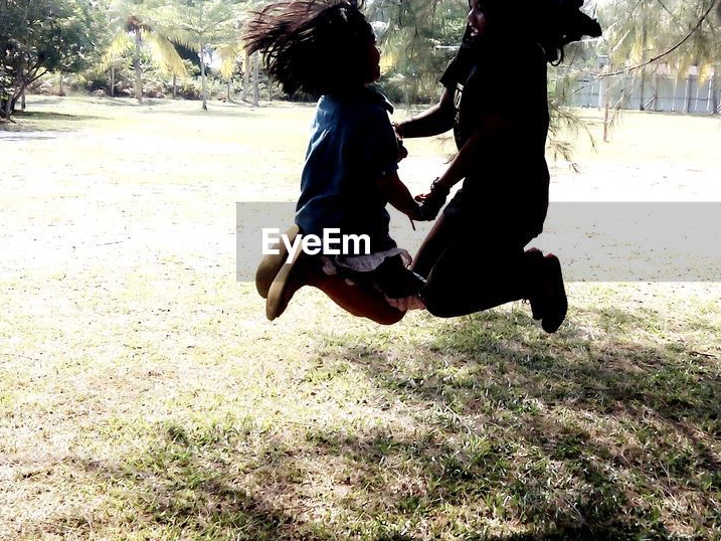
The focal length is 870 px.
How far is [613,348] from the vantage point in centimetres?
581

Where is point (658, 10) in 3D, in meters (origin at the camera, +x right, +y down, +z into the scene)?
(1.82, -1.59, 5.14)

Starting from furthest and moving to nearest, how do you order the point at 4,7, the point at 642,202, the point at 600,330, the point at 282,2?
the point at 4,7, the point at 642,202, the point at 600,330, the point at 282,2

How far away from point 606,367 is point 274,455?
7.63ft

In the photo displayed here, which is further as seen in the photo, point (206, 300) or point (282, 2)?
point (206, 300)

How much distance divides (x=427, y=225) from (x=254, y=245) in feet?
7.49

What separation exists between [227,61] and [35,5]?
67.9ft

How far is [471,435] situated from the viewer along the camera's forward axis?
441cm

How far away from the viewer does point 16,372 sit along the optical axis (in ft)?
17.1

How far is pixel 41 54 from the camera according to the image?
24785 millimetres

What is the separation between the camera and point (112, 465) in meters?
4.10

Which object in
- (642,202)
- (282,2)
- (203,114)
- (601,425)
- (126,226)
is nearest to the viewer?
(282,2)

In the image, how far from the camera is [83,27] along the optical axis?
25079 millimetres

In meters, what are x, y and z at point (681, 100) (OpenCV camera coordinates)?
(15.50, -8.24, 40.61)

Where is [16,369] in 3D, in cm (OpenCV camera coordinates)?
(-200, 57, 527)

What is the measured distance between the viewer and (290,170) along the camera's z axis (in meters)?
14.6

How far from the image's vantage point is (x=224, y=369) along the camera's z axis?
17.5ft

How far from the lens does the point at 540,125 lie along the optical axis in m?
2.71

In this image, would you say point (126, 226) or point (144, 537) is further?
point (126, 226)

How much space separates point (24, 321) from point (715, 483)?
4.59 meters

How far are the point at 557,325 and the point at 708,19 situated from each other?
2.84 metres

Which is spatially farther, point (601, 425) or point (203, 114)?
point (203, 114)

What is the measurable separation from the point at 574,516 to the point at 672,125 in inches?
1149
